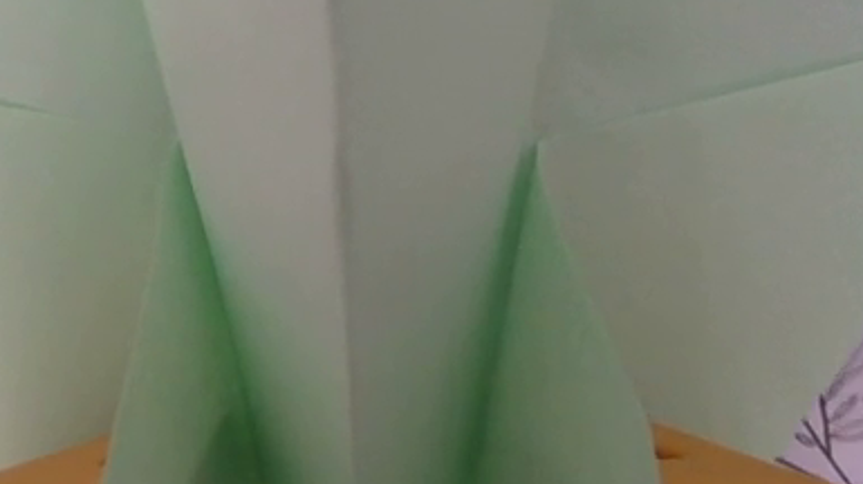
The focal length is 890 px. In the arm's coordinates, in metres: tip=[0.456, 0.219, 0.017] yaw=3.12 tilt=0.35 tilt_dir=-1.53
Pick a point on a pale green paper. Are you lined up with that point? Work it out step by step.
Pale green paper: pixel (552, 440)
Spot straight below the gripper: (388, 452)
Offset right in the picture: about 0.015 m
Offset up in the picture: about 0.008 m
Picture right, in the arm's axes = (cos(yaw), sin(yaw)) = (cos(3.12), sin(3.12)) = (-1.000, 0.022)
Picture up, in the arm's axes = (-sin(yaw), cos(yaw)) = (-0.022, -1.000)
Move = offset right * picture right + offset up * picture up = 0.015 * (-1.000, 0.022) + 0.008 * (-0.022, -1.000) = (-0.015, -0.008) m
New position = tip + move = (0.456, 0.219) + (-0.015, -0.008) = (0.441, 0.211) m
Length of the move = sqrt((-0.015)^2 + (-0.008)^2) = 0.017 m
Lined up (within 0.02 m)? 0.017 < 0.02, so yes
